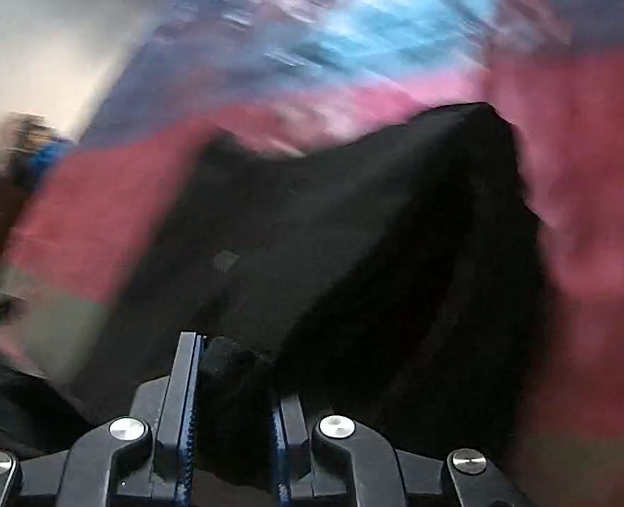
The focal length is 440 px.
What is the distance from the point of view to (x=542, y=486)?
0.516 feet

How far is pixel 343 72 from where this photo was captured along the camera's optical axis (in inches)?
15.43

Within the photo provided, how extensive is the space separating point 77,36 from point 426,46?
2.277 metres

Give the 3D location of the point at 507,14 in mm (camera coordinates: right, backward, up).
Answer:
(180, -306, 197)

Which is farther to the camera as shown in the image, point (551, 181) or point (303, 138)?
point (303, 138)

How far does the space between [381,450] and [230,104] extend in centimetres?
46.8

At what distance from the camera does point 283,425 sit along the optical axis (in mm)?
89

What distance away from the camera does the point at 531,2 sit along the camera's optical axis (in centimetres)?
29.6

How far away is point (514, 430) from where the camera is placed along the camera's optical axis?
0.178 metres

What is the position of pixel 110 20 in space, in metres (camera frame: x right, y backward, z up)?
(-1.106, -2.029, 1.350)

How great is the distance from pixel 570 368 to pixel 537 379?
1.8 cm

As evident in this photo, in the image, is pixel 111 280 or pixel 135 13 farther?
pixel 135 13

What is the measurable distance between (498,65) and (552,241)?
0.157m

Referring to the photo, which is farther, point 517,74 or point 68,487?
point 517,74

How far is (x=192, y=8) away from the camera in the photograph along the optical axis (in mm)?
775

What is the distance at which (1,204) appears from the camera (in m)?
1.312

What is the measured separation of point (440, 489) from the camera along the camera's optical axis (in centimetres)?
7.2

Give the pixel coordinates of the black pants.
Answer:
(348, 228)
